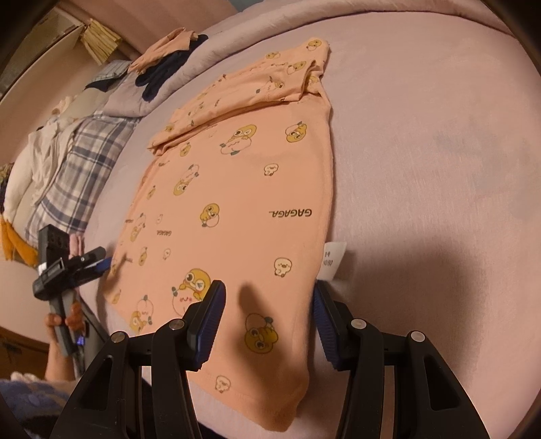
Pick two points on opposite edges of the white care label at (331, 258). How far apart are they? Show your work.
Real span ≈ 2.2 cm
Edges: (326, 281), (336, 241)
Span in pixels = sqrt((336 - 326)^2 + (281 - 241)^2) = 41 px
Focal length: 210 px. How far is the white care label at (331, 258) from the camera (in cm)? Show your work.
Distance from the camera = focal length * real span / span in pixels = 210 * 2.2 / 41 = 11.3 cm
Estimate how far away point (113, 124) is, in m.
0.65
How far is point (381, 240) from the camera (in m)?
0.10
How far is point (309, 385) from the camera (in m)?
0.09
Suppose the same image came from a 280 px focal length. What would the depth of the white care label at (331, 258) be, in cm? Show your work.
Distance from the camera = focal length * real span / span in pixels = 280 * 2.2 / 41 = 15.0 cm
